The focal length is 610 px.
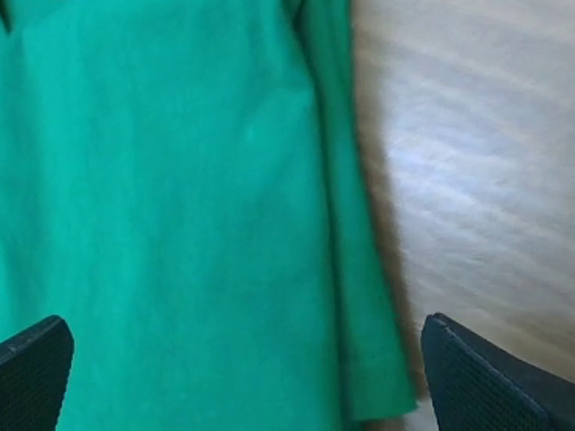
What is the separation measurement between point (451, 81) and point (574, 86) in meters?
0.03

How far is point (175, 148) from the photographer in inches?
8.39

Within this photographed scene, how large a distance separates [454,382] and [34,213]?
191mm

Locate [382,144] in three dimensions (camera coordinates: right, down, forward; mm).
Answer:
(31, -23, 200)

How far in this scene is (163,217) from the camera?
0.21 meters

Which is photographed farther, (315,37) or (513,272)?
(315,37)

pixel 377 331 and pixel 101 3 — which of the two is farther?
pixel 101 3

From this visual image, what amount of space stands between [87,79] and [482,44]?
145 mm

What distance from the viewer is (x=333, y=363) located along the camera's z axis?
182mm

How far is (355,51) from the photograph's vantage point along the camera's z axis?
20.7cm

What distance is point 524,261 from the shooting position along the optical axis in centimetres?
17.5

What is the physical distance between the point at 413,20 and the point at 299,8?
0.04 meters

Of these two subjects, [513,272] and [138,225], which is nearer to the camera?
[513,272]

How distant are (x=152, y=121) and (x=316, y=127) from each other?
6.4cm

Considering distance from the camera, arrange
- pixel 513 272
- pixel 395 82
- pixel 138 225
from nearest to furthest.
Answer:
pixel 513 272, pixel 395 82, pixel 138 225

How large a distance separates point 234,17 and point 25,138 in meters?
0.11

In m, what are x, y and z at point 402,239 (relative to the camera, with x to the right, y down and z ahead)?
(0.036, 0.008, 0.195)

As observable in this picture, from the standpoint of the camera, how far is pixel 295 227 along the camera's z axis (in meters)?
0.19

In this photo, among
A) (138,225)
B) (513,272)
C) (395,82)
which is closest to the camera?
(513,272)

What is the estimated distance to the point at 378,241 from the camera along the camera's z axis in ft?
0.66

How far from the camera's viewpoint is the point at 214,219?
20.3cm

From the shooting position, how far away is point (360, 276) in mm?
187

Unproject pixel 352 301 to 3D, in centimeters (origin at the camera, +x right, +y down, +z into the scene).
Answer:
(2.0, 2.6, 18.6)
